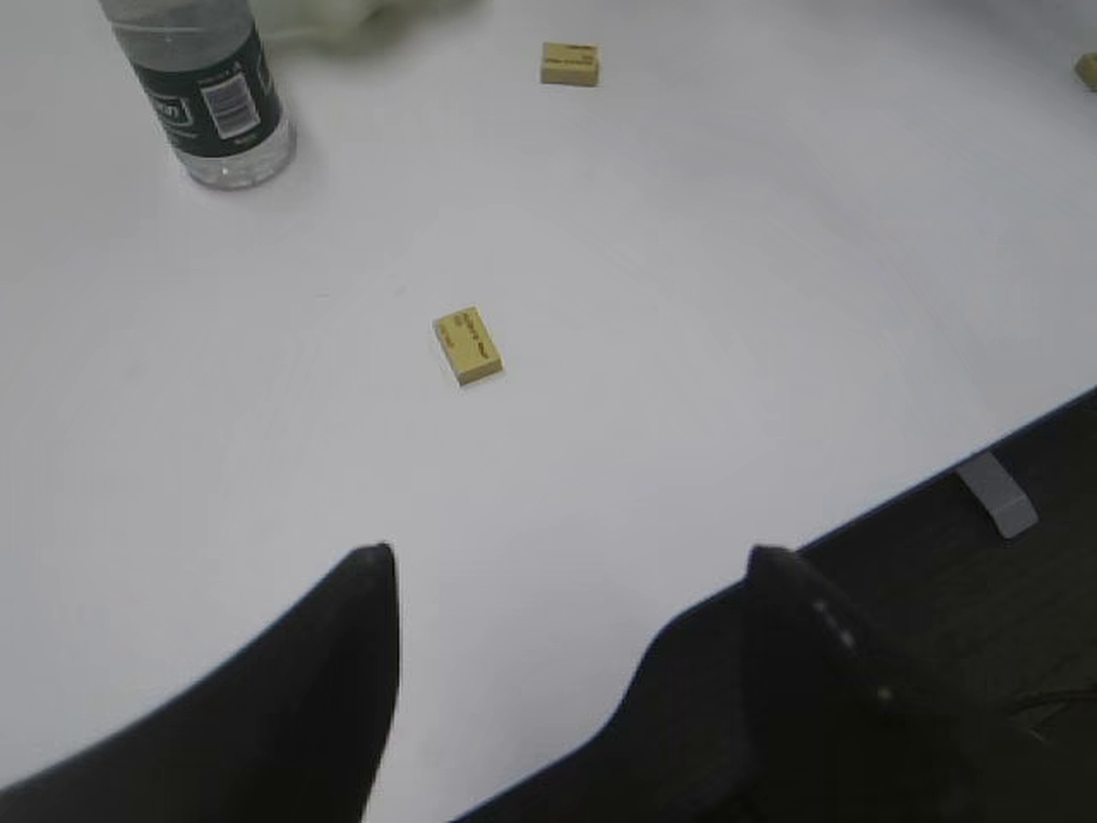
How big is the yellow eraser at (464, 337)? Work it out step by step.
True size ≈ 3.3 cm
Edge pixels: (454, 314), (482, 377)
Apparent size = √((482 − 454)² + (377 − 314)²) = 69 px
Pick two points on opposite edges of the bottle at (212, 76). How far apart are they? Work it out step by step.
True size ≈ 5.5 cm
Edge pixels: (153, 104), (262, 53)
Apparent size = √((262 − 153)² + (104 − 53)²) = 120 px
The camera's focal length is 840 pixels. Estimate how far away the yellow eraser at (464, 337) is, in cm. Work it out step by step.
Depth = focal length × true size / apparent size = 840 × 3.3 / 69 = 40.2 cm
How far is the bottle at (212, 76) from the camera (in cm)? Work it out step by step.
Depth = focal length × true size / apparent size = 840 × 5.5 / 120 = 38.5 cm
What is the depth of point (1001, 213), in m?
0.443
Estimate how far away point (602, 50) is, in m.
0.501
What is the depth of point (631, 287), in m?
0.415
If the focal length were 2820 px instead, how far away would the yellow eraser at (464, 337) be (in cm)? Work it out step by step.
Depth = focal length × true size / apparent size = 2820 × 3.3 / 69 = 134.9 cm
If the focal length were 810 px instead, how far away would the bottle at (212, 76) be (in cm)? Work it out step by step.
Depth = focal length × true size / apparent size = 810 × 5.5 / 120 = 37.1 cm
